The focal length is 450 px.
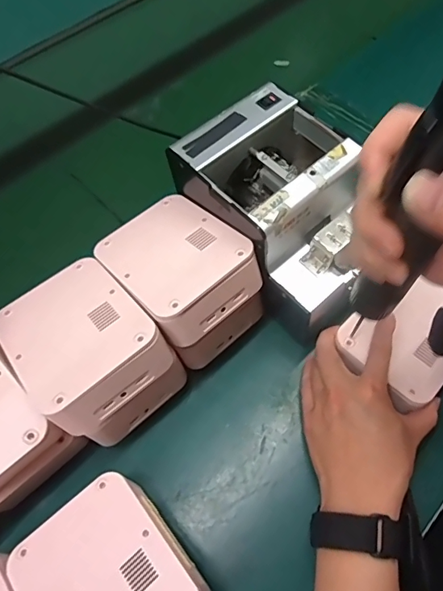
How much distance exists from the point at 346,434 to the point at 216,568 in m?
0.16

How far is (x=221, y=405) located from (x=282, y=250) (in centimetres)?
15.9

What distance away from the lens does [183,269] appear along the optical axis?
371 mm

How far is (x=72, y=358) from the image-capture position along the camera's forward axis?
1.149ft

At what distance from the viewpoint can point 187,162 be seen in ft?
1.25

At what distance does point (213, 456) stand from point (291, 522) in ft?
0.29

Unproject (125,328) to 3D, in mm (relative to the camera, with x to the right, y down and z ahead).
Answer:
(-70, 26, 354)

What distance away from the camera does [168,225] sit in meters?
0.41

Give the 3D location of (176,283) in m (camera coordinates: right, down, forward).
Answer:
(-0.033, -0.010, 0.362)

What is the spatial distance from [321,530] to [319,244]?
0.733ft

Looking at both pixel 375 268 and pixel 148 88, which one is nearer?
pixel 375 268

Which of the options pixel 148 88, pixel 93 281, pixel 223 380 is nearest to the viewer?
pixel 93 281

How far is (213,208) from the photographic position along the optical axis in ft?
1.34

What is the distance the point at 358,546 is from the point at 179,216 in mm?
298

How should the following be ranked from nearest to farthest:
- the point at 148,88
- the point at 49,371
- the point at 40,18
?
the point at 49,371 → the point at 148,88 → the point at 40,18

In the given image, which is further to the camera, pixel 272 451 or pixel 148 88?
pixel 148 88

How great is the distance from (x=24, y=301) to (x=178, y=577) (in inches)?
9.75

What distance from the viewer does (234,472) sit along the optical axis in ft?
1.33

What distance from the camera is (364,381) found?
342 millimetres

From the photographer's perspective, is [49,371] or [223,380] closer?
[49,371]

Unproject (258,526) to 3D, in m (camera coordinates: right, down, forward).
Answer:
(0.033, 0.198, 0.385)

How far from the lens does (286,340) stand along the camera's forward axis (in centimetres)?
44.9

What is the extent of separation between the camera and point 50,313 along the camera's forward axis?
0.39 metres
